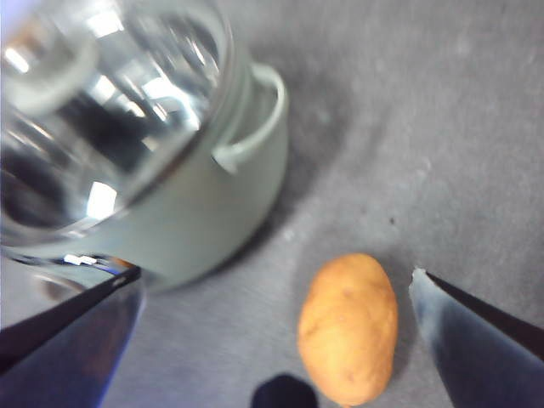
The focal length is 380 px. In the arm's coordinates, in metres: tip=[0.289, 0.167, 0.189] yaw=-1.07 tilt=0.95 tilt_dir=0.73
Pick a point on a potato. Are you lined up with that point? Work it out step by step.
Potato: pixel (348, 316)
Where the gripper would land if it went straight down: (336, 345)
Gap right in the picture ≈ 0.009 m
Gap up in the picture ≈ 0.017 m
Picture right, in the arm's axes = (cos(yaw), sin(yaw)) = (cos(-1.07), sin(-1.07)) = (0.480, -0.877)
Picture up, in the arm's axes = (-sin(yaw), cos(yaw)) = (0.877, 0.480)
Move = gap right * picture right + gap up * picture up = 0.009 * (0.480, -0.877) + 0.017 * (0.877, 0.480) = (0.019, 0.000) m
Goal = tip + move = (0.289, 0.167) + (0.019, 0.000) = (0.308, 0.167) m
Length of the move = sqrt(0.019^2 + 0.000^2) = 0.019 m
Lined up (within 0.02 m)? 0.019 < 0.02, so yes
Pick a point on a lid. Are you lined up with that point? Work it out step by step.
Lid: pixel (89, 59)
Where the gripper would land if it went straight down: (336, 345)
Gap right in the picture ≈ -0.127 m
Gap up in the picture ≈ 0.160 m
Picture right, in the arm's axes = (cos(yaw), sin(yaw)) = (cos(-1.07), sin(-1.07)) = (0.480, -0.877)
Picture up, in the arm's axes = (-sin(yaw), cos(yaw)) = (0.877, 0.480)
Move = gap right * picture right + gap up * picture up = -0.127 * (0.480, -0.877) + 0.160 * (0.877, 0.480) = (0.079, 0.188) m
Goal = tip + move = (0.289, 0.167) + (0.079, 0.188) = (0.368, 0.355) m
Length of the move = sqrt(0.079^2 + 0.188^2) = 0.204 m
Lined up (within 0.02 m)? 0.204 >= 0.02, so no
